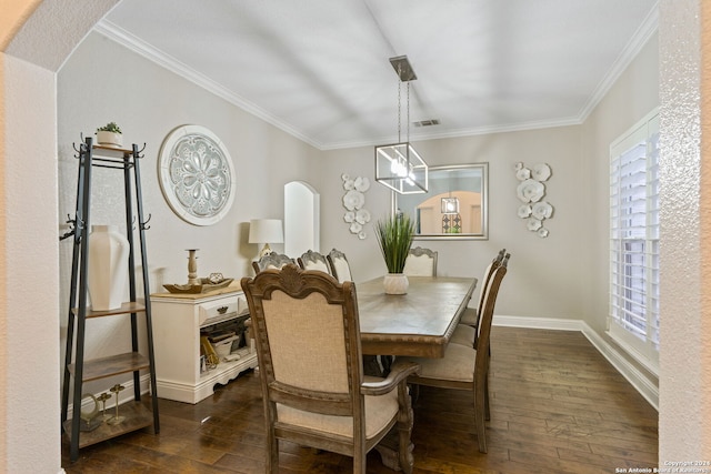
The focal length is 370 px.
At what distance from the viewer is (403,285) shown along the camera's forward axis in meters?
2.78

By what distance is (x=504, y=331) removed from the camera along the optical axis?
457 centimetres

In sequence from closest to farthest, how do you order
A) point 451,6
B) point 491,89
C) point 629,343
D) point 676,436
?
point 676,436 < point 451,6 < point 629,343 < point 491,89

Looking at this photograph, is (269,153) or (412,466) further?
(269,153)

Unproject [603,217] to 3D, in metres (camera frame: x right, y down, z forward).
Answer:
(2.53, -0.20, 3.77)

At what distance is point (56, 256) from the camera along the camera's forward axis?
149 cm

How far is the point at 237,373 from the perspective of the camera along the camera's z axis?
3070 mm

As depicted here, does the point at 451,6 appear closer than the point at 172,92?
Yes

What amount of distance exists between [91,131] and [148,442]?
6.63ft

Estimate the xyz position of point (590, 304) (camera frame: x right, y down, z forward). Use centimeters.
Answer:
(273, 79, 429)

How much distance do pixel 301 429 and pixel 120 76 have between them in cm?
273

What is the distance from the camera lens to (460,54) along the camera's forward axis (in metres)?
2.99

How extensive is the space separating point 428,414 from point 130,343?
221 cm

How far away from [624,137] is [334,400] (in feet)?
10.5

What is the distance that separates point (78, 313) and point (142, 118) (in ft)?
5.19

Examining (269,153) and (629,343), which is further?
(269,153)

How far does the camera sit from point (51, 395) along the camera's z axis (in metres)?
1.46

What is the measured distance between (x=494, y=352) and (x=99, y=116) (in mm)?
3944

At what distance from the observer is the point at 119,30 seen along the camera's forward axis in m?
2.62

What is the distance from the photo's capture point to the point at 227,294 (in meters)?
2.93

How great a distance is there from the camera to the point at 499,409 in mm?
2469

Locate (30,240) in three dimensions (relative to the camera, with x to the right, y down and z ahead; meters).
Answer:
(-1.21, 0.01, 1.38)

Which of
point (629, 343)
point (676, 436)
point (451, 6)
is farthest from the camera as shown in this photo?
point (629, 343)
